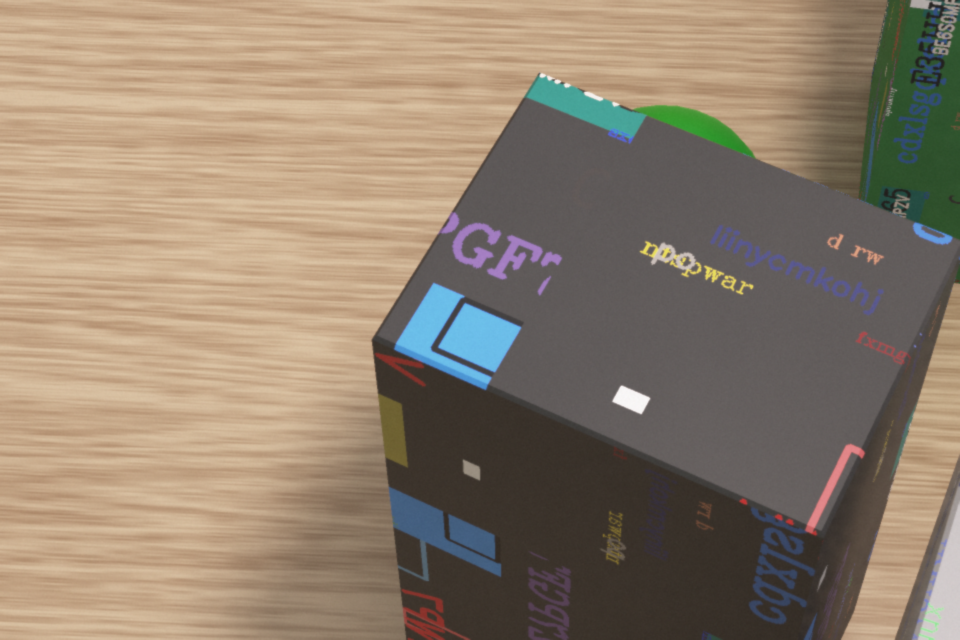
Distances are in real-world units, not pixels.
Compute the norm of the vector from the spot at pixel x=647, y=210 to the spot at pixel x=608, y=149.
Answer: 1.6 centimetres
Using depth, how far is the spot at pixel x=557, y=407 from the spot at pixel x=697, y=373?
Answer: 2.6 centimetres
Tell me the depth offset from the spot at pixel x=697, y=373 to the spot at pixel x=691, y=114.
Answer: 17.7 centimetres
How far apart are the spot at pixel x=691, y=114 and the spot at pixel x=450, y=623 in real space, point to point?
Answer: 15.6 centimetres
